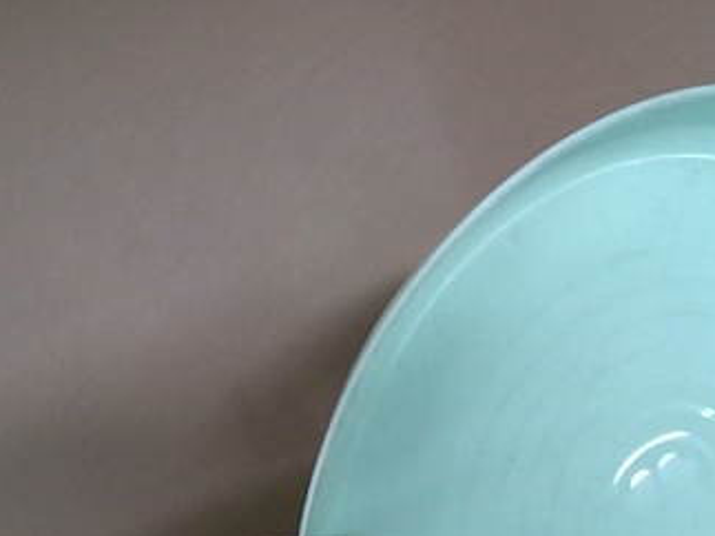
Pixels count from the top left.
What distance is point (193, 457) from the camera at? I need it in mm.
284 mm
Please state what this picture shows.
The picture shows part of a shiny, pale green round dish on a plain brownish surface.
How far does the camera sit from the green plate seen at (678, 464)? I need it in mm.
178 mm
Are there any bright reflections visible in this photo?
Yes, there are.
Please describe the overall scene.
A glossy, pale green round dish with a raised rim extends beyond the right and bottom edges of the frame. It rests on a plain brownish surface, with a soft shadow along its left side. Bright highlights reflect from the glaze near the lower right.
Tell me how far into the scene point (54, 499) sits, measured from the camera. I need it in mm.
275 mm
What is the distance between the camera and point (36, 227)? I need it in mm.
279 mm
